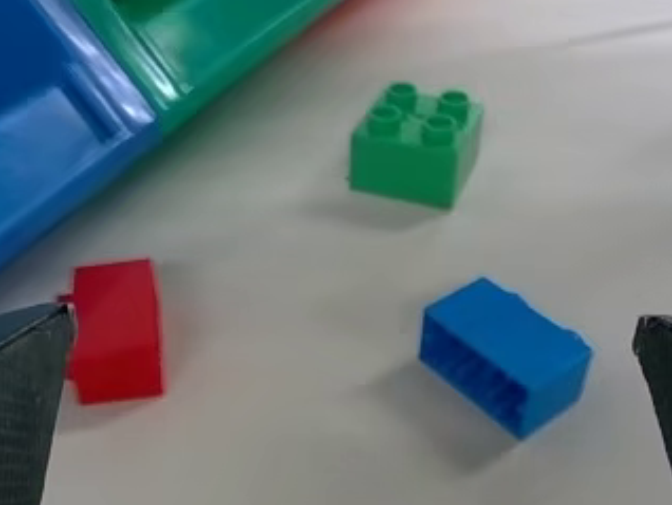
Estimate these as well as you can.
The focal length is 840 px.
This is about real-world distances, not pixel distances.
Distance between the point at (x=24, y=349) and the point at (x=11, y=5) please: It comes to 0.164 meters.
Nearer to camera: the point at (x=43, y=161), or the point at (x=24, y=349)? The point at (x=24, y=349).
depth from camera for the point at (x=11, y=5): The point at (x=11, y=5) sits about 0.218 meters away.
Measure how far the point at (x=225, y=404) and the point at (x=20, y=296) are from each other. About 0.072 meters.
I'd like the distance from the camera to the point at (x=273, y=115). About 0.298 meters.
